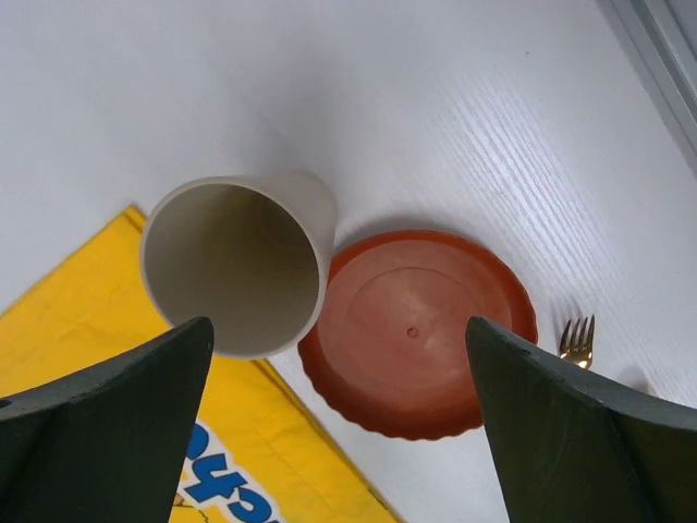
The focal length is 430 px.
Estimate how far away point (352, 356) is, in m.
0.341
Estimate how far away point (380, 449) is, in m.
0.367
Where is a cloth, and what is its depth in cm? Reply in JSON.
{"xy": [269, 465], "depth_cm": 38.4}
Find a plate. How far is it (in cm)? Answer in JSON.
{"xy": [383, 353], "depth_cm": 33.7}
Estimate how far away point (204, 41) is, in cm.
27.8
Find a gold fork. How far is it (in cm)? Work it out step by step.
Location: (577, 340)
Endpoints: (560, 339), (593, 341)
Size in pixels = √((593 − 560)² + (341 − 339)²) = 33 px
True size ≈ 2.4 cm
Distance = focal length × true size / size in pixels = 430 × 2.4 / 33 = 31.3 cm
